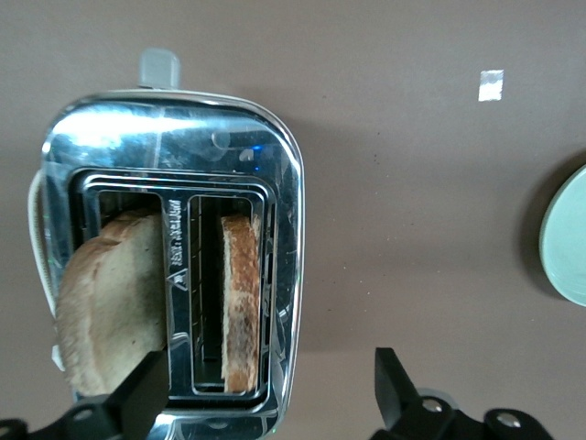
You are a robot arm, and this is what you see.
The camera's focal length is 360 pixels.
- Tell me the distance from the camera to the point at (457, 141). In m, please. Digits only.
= 0.386
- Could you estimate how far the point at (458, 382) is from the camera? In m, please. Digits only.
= 0.474
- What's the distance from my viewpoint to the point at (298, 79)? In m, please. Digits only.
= 0.360
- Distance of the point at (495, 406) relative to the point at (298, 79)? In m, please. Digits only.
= 0.503
